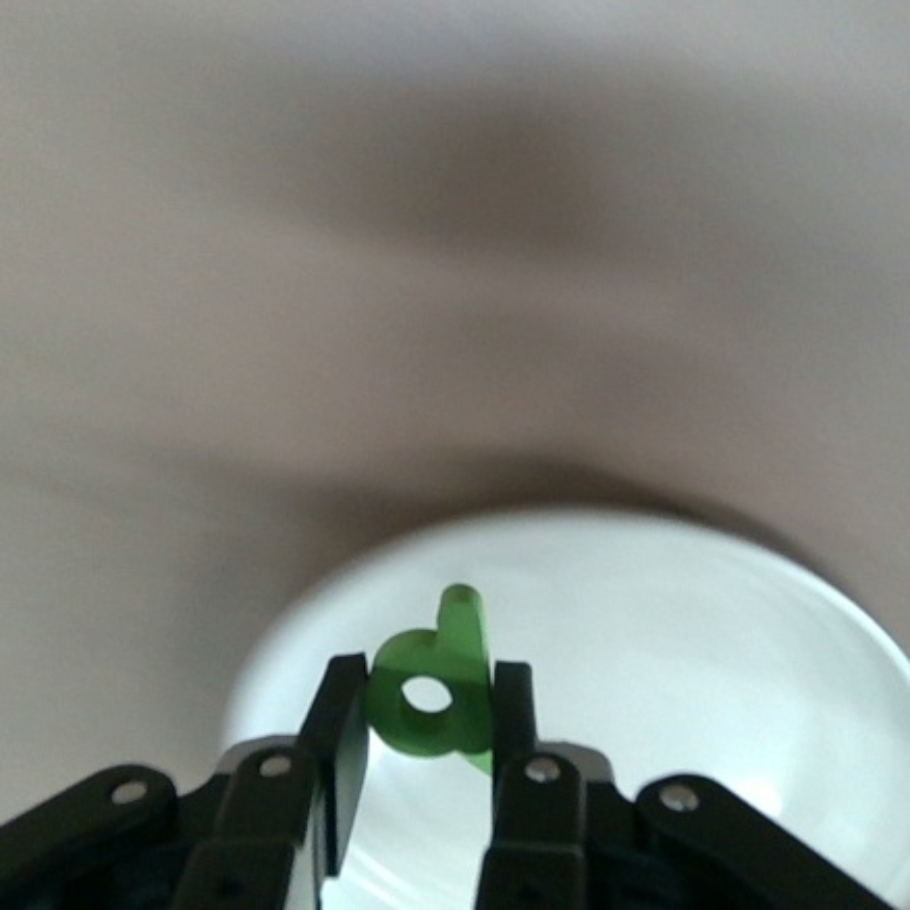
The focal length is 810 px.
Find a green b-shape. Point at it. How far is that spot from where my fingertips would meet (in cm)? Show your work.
Where the fingertips would meet: pixel (434, 707), depth: about 16.4 cm
Green b-shape: pixel (447, 651), depth: about 14.6 cm
Ahead = object depth - fingertip depth = 14.6 - 16.4 = -1.8 cm
Right of the fingertips: about 0.4 cm
Down from the fingertips: about -1.7 cm
Distance = sqrt(ahead^2 + right^2 + down^2) = sqrt((-1.8)^2 + 0.4^2 + (-1.7)^2) = 2.5 cm
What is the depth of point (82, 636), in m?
0.25
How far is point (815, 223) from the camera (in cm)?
18.1
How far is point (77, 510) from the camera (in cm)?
22.9
